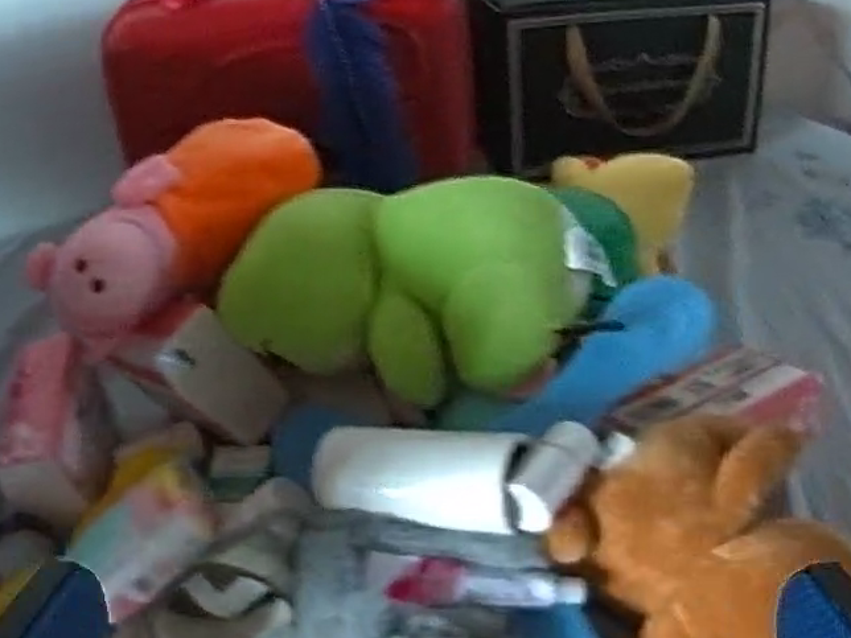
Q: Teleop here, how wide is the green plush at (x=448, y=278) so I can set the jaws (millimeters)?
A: 114 mm
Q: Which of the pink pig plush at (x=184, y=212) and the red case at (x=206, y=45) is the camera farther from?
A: the red case
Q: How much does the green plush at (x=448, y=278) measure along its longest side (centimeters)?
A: 20.1 cm
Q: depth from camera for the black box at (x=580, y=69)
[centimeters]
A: 69.6 cm
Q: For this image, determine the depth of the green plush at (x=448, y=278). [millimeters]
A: 423 mm
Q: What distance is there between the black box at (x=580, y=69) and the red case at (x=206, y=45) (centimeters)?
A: 32.7 cm
